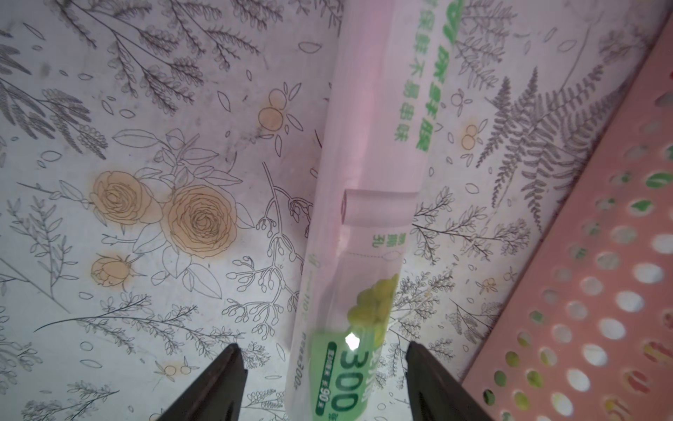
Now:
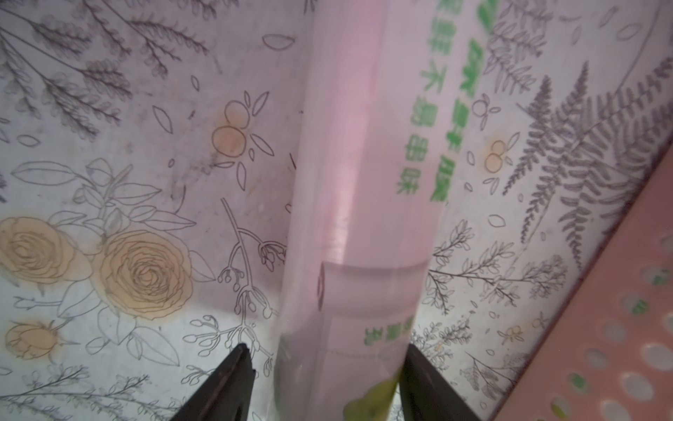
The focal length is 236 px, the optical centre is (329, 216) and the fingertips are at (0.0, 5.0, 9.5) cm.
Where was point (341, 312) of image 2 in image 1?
[357, 223]
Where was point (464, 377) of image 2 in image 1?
[449, 321]
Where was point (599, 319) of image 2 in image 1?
[553, 266]
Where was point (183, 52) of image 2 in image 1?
[242, 52]
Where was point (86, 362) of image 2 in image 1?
[150, 292]
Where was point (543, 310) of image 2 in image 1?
[512, 265]
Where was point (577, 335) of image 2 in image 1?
[537, 282]
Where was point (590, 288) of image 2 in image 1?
[547, 246]
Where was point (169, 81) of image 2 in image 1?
[230, 73]
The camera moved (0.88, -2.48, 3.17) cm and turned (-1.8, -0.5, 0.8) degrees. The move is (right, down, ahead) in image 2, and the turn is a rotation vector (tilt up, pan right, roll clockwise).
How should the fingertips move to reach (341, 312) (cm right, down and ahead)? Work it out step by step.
In image 1: (357, 223)
Lens distortion: small
With the camera's turn undone = (357, 223) rotated by (1.8, 0.5, -0.8) degrees = (359, 215)
Shift in y = 215 − 312 = -97 px
Pixels from centre = 215 − 216 = -1 px
Depth = (focal length × move down − pixels from centre × move ahead) ÷ shift = (236 × (-2.48) − (-1) × 3.17) ÷ (-97) = (-585.28 − (-3.17)) ÷ (-97) = -582.11 ÷ (-97) = 6.0 cm
Right of the camera = (x − centre x) × depth ÷ focal length = (341 − 329) × 6.0 ÷ 236 = 0.3 cm
Down from the camera = (y − centre y) × depth ÷ focal length = (312 − 216) × 6.0 ÷ 236 = 2.4 cm
Offset = (right, down, depth) − fingertips = (0.3, 2.4, 6.0) − (0.0, 5.0, 9.5) = (0.3, -2.6, -3.5) cm
Would the fingertips close on that exact spot? no
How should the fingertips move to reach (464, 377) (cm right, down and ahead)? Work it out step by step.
In image 1: (449, 321)
Lens distortion: small
With the camera's turn undone = (449, 321) rotated by (1.8, 0.5, -0.8) degrees = (451, 311)
Shift in y = 311 − 377 = -66 px
Pixels from centre = 311 − 216 = 95 px
Depth = (focal length × move down − pixels from centre × move ahead) ÷ shift = (236 × (-2.48) − 95 × 3.17) ÷ (-66) = (-585.28 − 301.15) ÷ (-66) = -886.43 ÷ (-66) = 13.4 cm
Right of the camera ≈ 7.7 cm
Down from the camera ≈ 8.6 cm
Offset = (right, down, depth) − fingertips = (7.7, 8.6, 13.4) − (0.0, 5.0, 9.5) = (7.7, 3.6, 3.9) cm
Would the fingertips close on that exact spot? no
